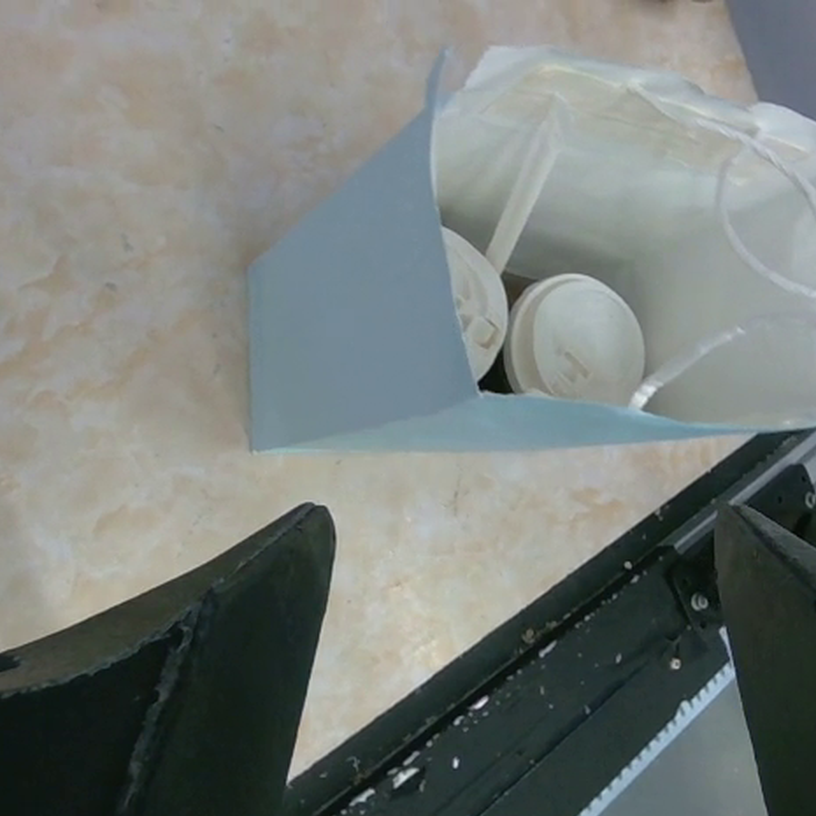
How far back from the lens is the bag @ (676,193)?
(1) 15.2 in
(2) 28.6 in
1
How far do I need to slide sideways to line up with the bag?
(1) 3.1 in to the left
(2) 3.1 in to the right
2
